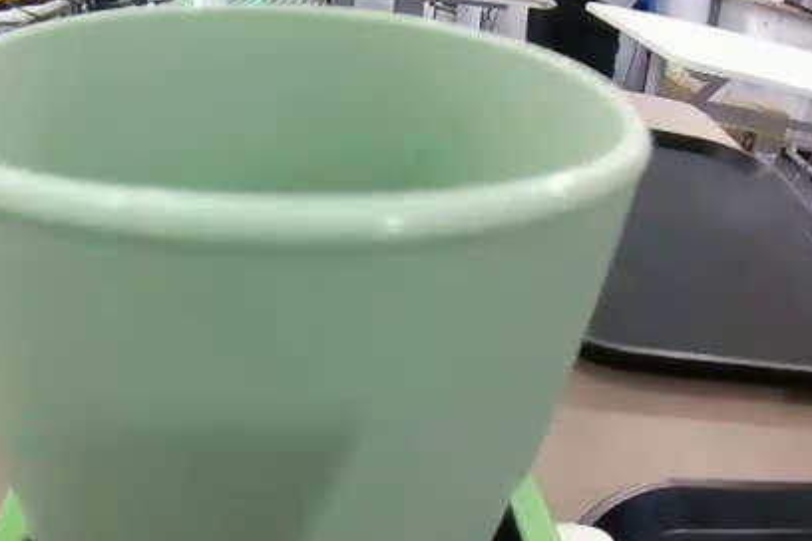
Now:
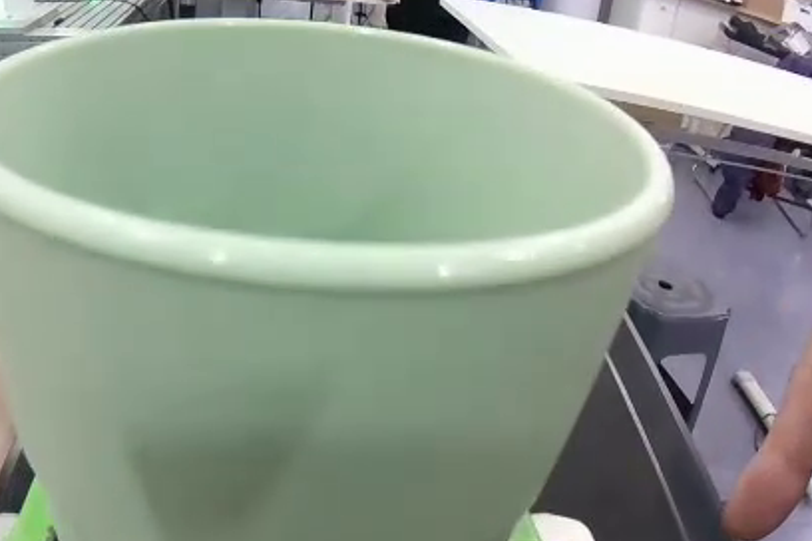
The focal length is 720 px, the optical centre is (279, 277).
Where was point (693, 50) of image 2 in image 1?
[788, 49]
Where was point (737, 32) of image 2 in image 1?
out of view
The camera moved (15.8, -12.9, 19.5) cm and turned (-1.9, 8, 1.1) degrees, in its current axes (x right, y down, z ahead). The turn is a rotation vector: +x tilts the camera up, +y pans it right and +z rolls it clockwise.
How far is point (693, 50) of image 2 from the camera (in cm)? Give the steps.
Same point in image 1: (788, 49)
Lens distortion: too large to triangulate
Depth by eye ≈ 128.2 cm
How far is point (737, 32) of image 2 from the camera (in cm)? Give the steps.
Same point in image 1: out of view, so can't triangulate
Depth by eye ≈ 289.2 cm
